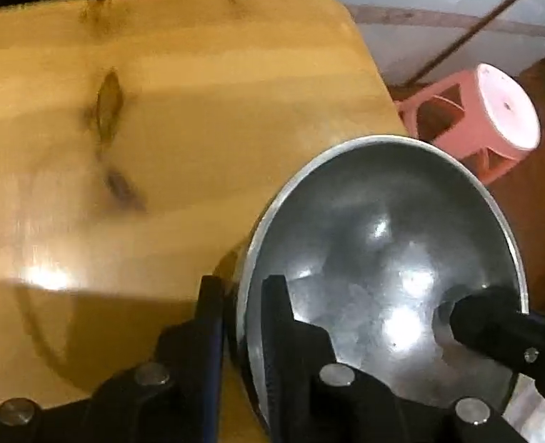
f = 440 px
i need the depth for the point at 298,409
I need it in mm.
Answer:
75 mm
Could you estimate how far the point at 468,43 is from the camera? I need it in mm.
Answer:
1066 mm
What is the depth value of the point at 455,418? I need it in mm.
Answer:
68 mm
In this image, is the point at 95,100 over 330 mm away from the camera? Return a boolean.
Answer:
false
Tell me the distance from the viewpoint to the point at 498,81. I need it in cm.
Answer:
98.2 cm
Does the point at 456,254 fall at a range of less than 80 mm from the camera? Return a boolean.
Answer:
false
